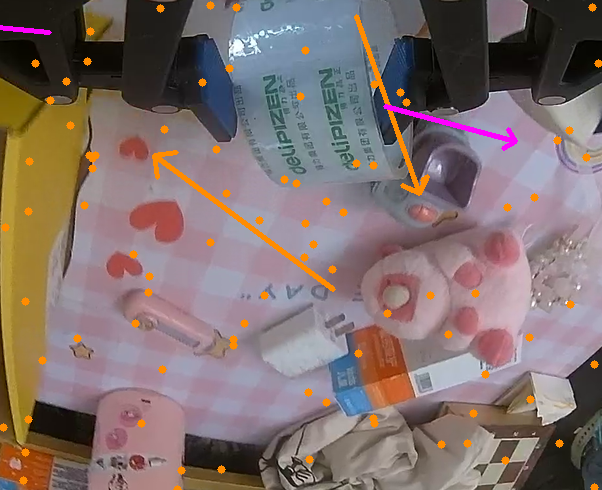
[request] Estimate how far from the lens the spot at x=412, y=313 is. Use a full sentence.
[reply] In camera coordinates, the spot at x=412, y=313 has a depth of 285 mm.
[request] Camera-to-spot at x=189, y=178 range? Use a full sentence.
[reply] The estimated depth of the spot at x=189, y=178 from the camera is 275 mm.
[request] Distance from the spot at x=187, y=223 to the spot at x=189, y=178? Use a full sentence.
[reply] In the real scene, the spot at x=189, y=178 and the spot at x=187, y=223 are separated by 34 mm, point to point.
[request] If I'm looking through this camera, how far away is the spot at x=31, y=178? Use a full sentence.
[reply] The spot at x=31, y=178 appears at a camera distance of 147 mm.
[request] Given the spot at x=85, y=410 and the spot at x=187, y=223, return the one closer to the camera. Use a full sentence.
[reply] Depth-wise, of the spot at x=85, y=410 and the spot at x=187, y=223, the nearer is the spot at x=187, y=223.
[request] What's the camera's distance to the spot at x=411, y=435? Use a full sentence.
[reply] In camera coordinates, the spot at x=411, y=435 has a depth of 450 mm.
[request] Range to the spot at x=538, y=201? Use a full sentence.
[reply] The spot at x=538, y=201 has a depth from the camera of 311 mm.
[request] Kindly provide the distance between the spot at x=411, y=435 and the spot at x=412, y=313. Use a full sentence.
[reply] The actual distance between the spot at x=411, y=435 and the spot at x=412, y=313 is close to 225 mm.
